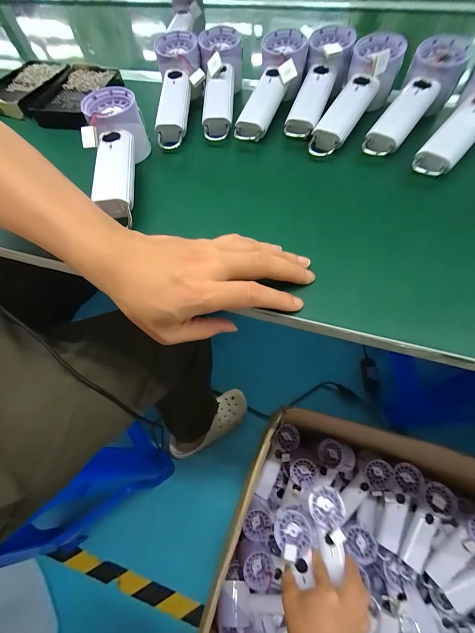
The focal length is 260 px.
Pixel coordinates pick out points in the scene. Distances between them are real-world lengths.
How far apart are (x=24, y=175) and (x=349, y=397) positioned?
98.9cm

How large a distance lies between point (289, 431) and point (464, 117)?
2.153 ft

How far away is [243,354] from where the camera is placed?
0.947 meters

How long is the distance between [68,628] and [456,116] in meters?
1.291

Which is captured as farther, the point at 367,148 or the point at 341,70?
the point at 341,70

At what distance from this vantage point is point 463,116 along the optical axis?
29.7 centimetres

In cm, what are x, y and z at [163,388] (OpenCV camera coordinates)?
(-13.1, 12.7, 45.1)

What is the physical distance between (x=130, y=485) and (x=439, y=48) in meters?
1.024

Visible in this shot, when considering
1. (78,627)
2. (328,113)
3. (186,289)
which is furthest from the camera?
(78,627)

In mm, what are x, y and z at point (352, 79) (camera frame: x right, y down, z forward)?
(151, -310, 335)

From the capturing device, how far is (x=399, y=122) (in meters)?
0.322

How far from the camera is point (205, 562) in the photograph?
712 mm

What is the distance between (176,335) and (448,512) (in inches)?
28.35

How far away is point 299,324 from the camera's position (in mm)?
233

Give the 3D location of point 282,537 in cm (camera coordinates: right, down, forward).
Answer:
(7.9, 38.6, 44.6)

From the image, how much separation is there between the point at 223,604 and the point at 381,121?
84.0 centimetres

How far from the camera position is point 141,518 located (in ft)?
2.546

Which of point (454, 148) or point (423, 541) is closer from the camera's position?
point (454, 148)

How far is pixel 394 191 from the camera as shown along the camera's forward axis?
13.80 inches

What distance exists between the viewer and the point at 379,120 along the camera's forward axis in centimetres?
31.6

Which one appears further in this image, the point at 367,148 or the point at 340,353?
the point at 340,353

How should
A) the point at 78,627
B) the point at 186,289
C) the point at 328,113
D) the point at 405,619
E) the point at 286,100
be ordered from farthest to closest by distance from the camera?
the point at 78,627 → the point at 405,619 → the point at 286,100 → the point at 328,113 → the point at 186,289

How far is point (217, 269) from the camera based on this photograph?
0.199 metres
